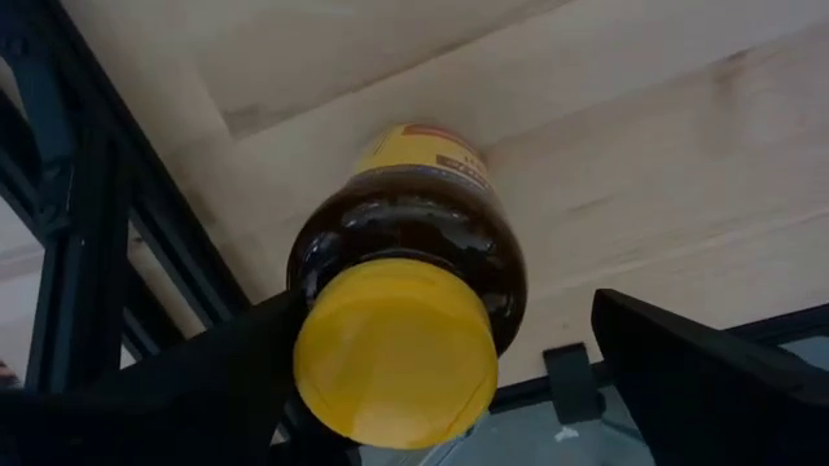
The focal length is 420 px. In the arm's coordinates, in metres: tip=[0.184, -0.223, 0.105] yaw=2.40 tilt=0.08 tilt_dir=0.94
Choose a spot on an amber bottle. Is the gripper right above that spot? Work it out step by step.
Amber bottle: pixel (408, 246)
Where the gripper would land: (456, 310)
Gap right in the image ≈ -0.011 m
Gap up in the image ≈ 0.017 m
Image right, in the arm's axes = (cos(yaw), sin(yaw)) = (cos(2.40), sin(2.40)) = (-0.737, 0.675)
Image up, in the arm's axes = (-sin(yaw), cos(yaw)) = (-0.675, -0.737)
Move = gap right × image right + gap up × image up = -0.011 × (-0.737, 0.675) + 0.017 × (-0.675, -0.737) = (-0.003, -0.020) m
New position = tip + move = (0.184, -0.223) + (-0.003, -0.020) = (0.181, -0.243) m
Distance to move = √((-0.003)² + (-0.020)²) = 0.02022 m
Lined up (within 0.02 m)? 0.02022 ≥ 0.02, so no
